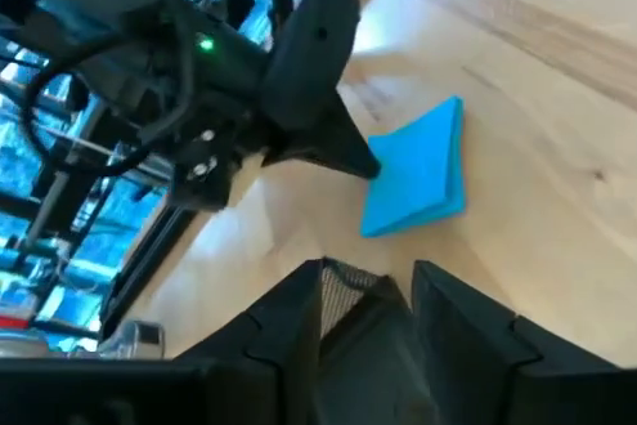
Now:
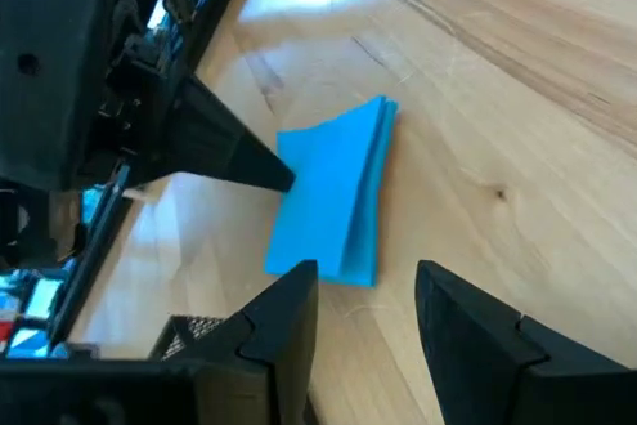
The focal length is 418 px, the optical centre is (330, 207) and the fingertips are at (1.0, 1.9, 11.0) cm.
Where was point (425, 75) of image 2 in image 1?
[532, 95]
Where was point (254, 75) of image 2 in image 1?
[358, 95]
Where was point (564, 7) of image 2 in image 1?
out of view
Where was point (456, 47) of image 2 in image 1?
[559, 76]
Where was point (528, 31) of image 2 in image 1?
[622, 67]
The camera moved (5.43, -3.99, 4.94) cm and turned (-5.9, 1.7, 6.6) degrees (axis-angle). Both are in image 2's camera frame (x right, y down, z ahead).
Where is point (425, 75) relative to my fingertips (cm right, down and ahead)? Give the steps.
Match in image 1: (532, 95)
Lens distortion: small
Without the rotation = (532, 95) rotated by (5.9, -1.7, -6.6) degrees = (507, 27)
Parallax in x = 507 - 425 = 82 px
Pixels from centre = 507 - 330 = 177 px
Depth = (focal length · move right - pixels from centre · move ahead) / parallax = (418 · 5.43 - 177 · 4.94) / 82 = (2269.74 - 874.38) / 82 = 1395.36 / 82 = 17.0 cm
Right of the camera = (x - centre x) · depth / focal length = (425 - 330) · 17.0 / 418 = 3.9 cm
Down from the camera = (y - centre y) · depth / focal length = (75 - 207) · 17.0 / 418 = -5.4 cm
From the fingertips = (right, down, depth) - fingertips = (3.9, -5.4, 17.0) - (1.0, 1.9, 11.0) = (2.9, -7.3, 6.0) cm
Between the fingers? no
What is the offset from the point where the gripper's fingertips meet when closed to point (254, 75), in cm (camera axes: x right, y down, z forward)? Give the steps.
Match in image 1: (358, 95)
Lens distortion: small
Without the rotation = (358, 95) rotated by (5.9, -1.7, -6.6) degrees = (330, 46)
Parallax in x = 330 - 254 = 76 px
Pixels from centre = 330 - 330 = 0 px
Depth = (focal length · move right - pixels from centre · move ahead) / parallax = (418 · 5.43 - 0 · 4.94) / 76 = (2269.74 - 0) / 76 = 2269.74 / 76 = 29.9 cm
Right of the camera = (x - centre x) · depth / focal length = (254 - 330) · 29.9 / 418 = -5.4 cm
Down from the camera = (y - centre y) · depth / focal length = (75 - 207) · 29.9 / 418 = -9.4 cm
From the fingertips = (right, down, depth) - fingertips = (-5.4, -9.4, 29.9) - (1.0, 1.9, 11.0) = (-6.4, -11.3, 18.9) cm
Between the fingers? no
